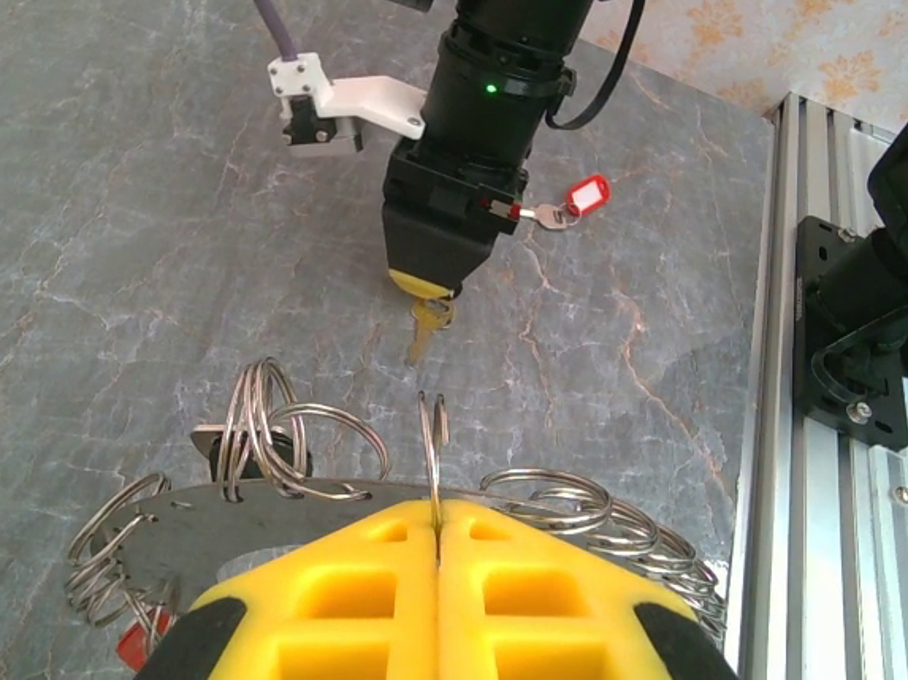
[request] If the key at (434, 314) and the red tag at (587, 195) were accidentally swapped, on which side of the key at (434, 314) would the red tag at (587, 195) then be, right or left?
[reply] Left.
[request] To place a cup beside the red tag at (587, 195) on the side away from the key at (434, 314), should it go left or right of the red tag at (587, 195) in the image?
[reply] Right.
